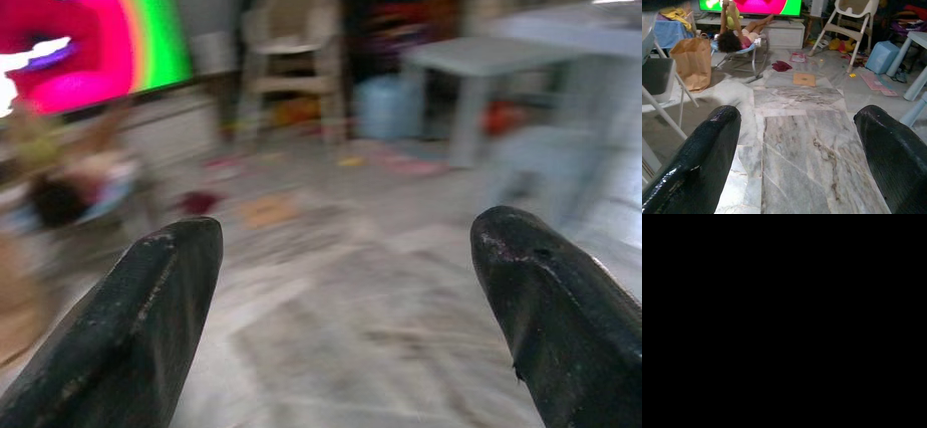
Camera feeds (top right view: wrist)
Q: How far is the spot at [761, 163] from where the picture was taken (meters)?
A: 0.956m
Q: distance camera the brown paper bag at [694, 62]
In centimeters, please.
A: 128.5cm
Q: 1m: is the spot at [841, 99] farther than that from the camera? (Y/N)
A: Y
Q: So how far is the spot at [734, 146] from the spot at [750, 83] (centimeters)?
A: 147.3cm
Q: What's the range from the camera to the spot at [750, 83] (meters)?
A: 1.531m
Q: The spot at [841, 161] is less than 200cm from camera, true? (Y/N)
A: Y
